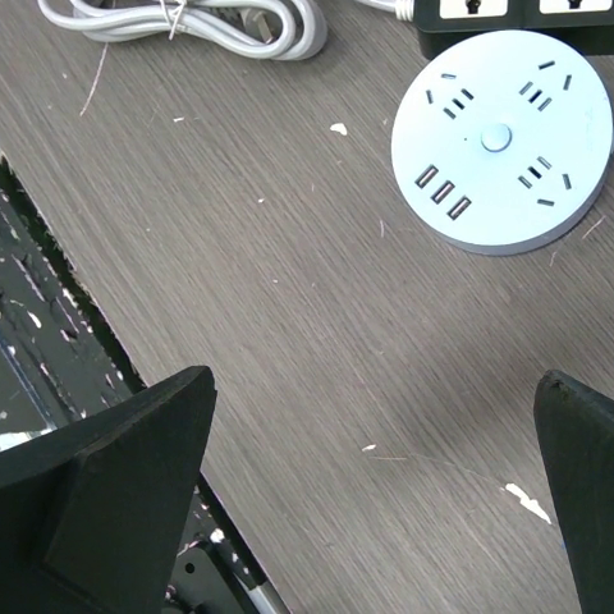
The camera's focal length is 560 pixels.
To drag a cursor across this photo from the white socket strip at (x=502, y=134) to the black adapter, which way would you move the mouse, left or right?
Right.
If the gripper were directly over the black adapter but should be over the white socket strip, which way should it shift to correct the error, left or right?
Left.
